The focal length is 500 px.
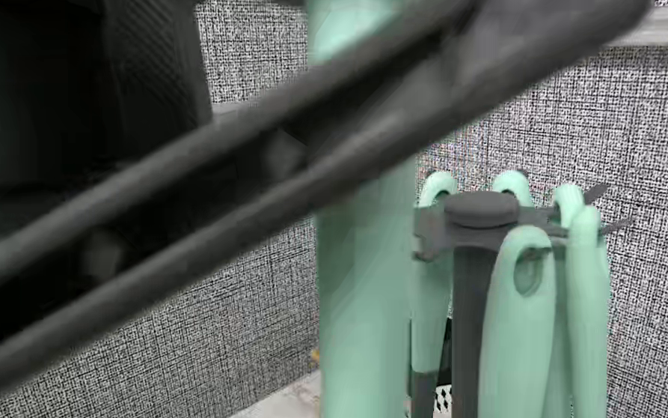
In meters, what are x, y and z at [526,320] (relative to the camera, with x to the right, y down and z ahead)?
(0.057, 0.031, 0.143)

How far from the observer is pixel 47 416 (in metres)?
0.626

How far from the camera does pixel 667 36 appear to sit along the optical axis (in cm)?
50.0

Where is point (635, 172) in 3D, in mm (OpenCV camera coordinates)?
(348, -38, 569)

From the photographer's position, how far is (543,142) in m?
0.655

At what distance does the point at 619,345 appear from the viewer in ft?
1.988

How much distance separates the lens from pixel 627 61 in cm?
56.3

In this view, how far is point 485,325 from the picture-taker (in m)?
0.151

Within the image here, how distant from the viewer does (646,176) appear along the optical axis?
0.560 m

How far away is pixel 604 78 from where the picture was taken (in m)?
0.583

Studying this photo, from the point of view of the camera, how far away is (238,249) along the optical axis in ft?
0.148

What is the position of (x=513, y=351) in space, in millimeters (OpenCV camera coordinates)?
(54, 40, 145)
